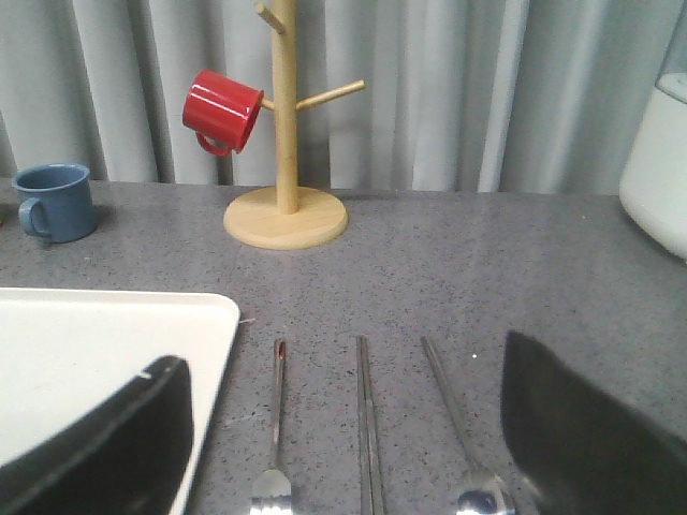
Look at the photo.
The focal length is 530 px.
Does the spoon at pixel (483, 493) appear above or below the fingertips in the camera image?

below

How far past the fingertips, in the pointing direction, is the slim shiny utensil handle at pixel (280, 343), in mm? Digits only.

291

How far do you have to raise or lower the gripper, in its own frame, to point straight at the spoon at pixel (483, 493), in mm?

down 192

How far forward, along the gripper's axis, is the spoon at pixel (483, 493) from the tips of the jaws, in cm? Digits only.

16.1

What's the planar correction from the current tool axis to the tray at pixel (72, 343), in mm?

left 226, down 160

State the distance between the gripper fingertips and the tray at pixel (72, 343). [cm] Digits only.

39.6

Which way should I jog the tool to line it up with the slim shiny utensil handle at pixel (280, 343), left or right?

left

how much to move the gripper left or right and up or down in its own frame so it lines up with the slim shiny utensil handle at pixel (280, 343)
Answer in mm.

left 56, down 164

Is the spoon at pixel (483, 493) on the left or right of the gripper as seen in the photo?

right

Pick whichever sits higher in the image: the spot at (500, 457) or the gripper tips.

the gripper tips

